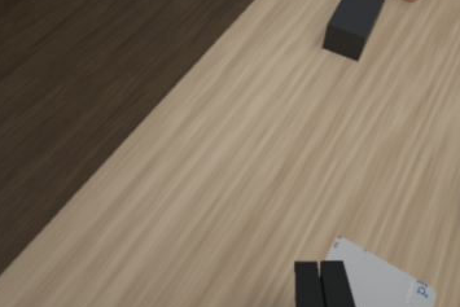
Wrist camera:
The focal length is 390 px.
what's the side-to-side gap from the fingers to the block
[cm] right: 3
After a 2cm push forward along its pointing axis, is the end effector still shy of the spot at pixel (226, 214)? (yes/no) Yes
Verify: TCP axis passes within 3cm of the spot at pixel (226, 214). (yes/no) No
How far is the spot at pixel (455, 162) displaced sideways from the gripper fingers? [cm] right: 9
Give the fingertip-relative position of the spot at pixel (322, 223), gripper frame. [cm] right: 1, up: 0, forward: 5
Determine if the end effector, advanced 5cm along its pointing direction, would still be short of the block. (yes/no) Yes
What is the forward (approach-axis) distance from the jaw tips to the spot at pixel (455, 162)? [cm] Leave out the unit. 8
